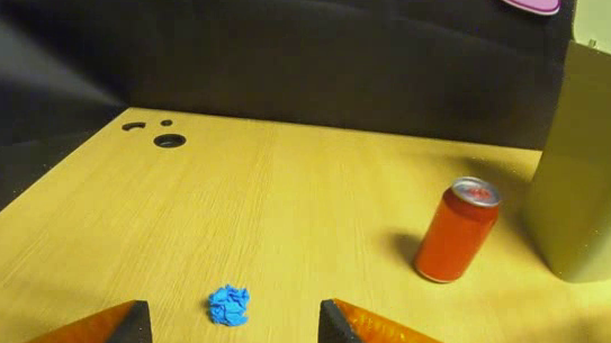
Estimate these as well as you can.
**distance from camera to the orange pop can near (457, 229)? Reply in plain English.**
Its depth is about 32.4 centimetres.

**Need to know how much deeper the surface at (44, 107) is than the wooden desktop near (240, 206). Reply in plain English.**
Looks like 13.1 centimetres.

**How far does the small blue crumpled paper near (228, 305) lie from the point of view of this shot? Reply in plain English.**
Looks like 28.2 centimetres.

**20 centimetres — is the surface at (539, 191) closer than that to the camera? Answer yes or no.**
No

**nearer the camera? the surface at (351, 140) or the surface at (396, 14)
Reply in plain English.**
The surface at (396, 14) sits closer.

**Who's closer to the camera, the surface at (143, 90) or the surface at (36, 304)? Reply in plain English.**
The surface at (36, 304), by the look of it.

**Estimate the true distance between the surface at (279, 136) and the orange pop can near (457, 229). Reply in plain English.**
Close to 37.9 centimetres.

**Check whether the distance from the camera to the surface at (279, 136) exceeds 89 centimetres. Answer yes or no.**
No

